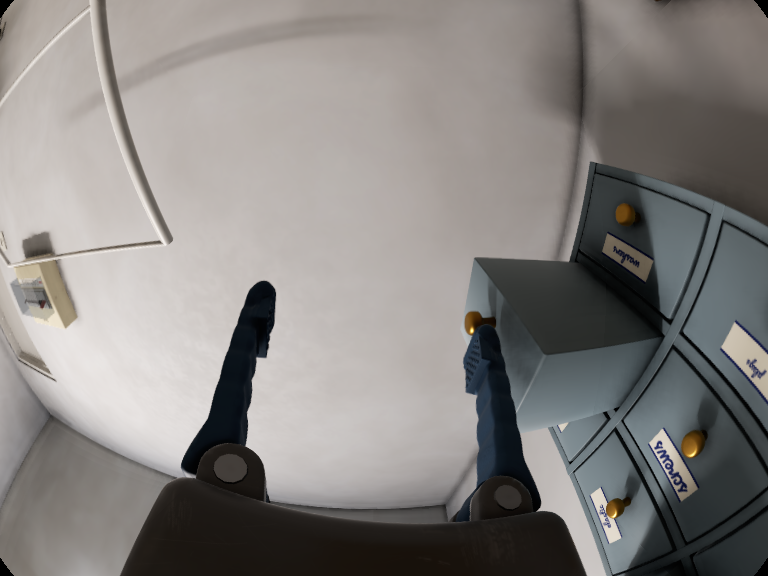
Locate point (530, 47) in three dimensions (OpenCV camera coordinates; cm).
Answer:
(25.3, -41.5, 31.5)

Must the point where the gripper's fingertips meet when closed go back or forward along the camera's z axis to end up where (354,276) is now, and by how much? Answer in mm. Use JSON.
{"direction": "forward", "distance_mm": 344}

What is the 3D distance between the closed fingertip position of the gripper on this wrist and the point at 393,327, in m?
0.41

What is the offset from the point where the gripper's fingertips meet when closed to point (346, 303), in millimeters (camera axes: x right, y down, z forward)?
(-67, 7, 372)

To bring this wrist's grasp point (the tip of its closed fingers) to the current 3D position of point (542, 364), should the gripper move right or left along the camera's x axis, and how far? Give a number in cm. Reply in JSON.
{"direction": "right", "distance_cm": 9.2}

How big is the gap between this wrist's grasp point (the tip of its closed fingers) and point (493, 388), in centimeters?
8.3

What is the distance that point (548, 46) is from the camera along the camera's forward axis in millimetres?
309

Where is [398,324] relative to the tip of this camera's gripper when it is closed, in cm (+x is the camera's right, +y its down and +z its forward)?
(3.6, 5.1, 40.1)

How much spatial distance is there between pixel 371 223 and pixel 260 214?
0.648 feet

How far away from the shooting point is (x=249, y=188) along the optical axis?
429mm

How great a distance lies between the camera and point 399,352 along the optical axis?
2.012 ft

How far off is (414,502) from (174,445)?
3.887ft

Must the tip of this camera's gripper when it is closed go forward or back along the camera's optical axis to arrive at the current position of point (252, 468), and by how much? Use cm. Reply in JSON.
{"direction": "back", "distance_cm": 11.9}

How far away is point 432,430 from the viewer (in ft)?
2.55

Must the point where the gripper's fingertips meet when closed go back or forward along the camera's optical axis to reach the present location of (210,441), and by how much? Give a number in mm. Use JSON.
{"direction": "back", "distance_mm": 114}

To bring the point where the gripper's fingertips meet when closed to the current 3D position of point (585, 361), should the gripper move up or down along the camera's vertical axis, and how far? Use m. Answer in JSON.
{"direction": "down", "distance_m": 0.021}

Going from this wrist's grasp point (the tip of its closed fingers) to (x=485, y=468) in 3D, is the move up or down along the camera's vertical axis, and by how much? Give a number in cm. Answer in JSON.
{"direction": "down", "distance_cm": 4.4}

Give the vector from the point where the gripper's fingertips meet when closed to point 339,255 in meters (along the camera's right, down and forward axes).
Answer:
(-0.073, -0.082, 0.323)

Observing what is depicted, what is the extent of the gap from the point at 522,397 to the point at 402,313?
417mm

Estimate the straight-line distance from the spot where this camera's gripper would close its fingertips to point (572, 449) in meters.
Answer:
0.26
